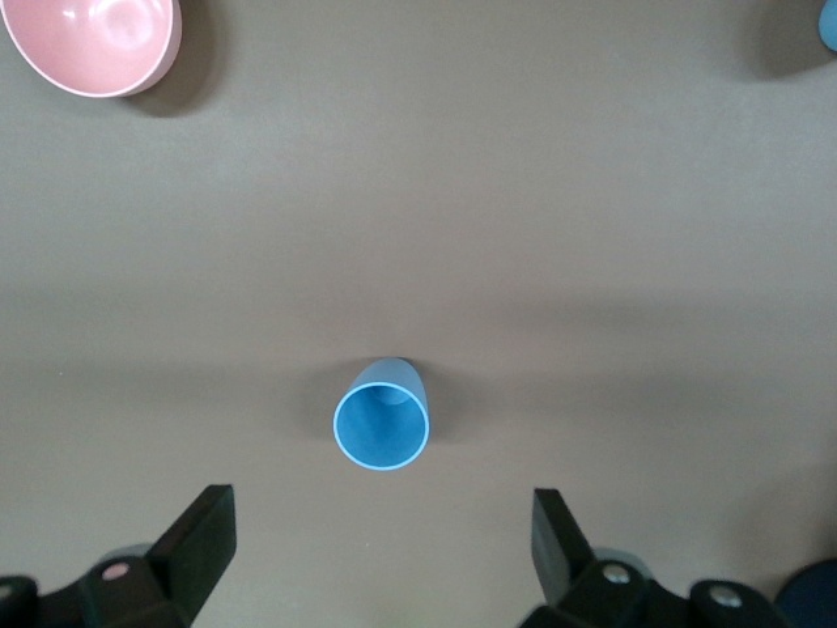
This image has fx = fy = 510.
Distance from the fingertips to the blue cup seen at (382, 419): 33 cm.
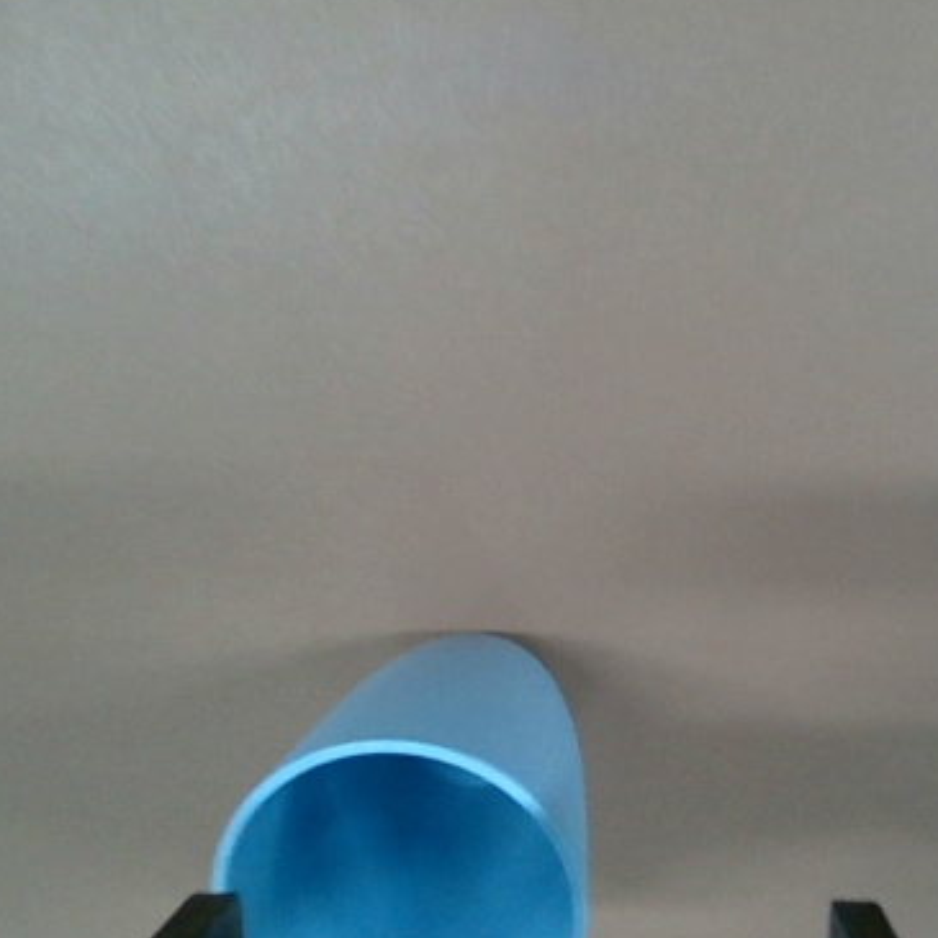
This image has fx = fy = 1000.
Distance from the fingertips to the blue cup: 12 cm.
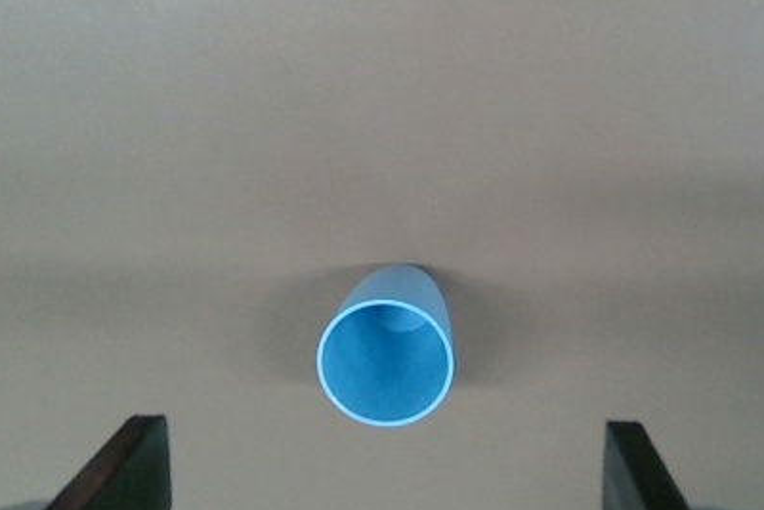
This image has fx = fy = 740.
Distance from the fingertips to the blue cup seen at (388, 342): 35 cm.
